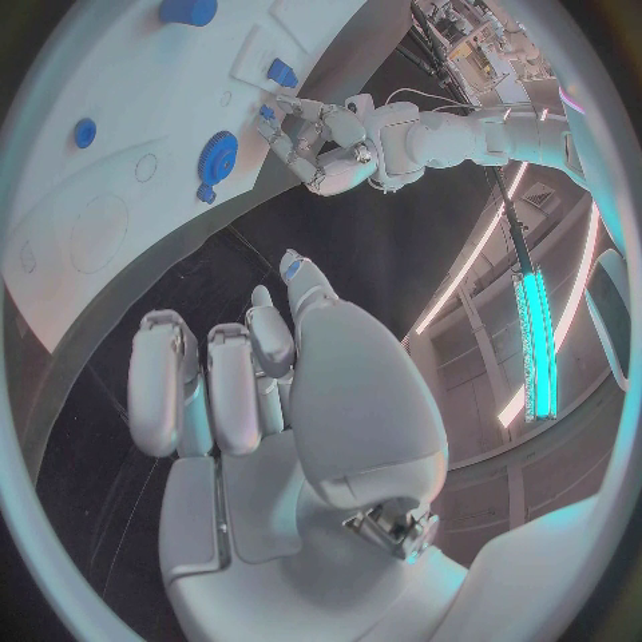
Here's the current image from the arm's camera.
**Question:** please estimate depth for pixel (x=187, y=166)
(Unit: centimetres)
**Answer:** The depth is 15.0 centimetres.

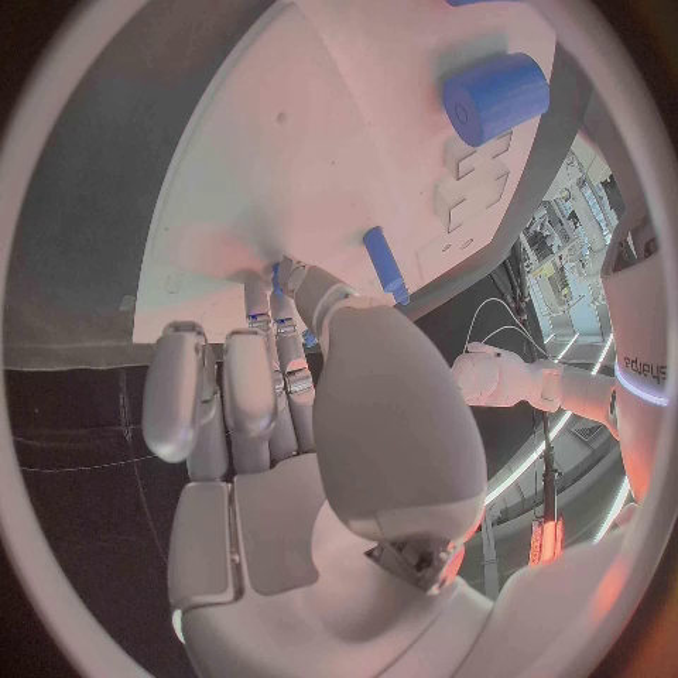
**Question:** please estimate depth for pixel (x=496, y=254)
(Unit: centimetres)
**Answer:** The depth is 39.8 centimetres.

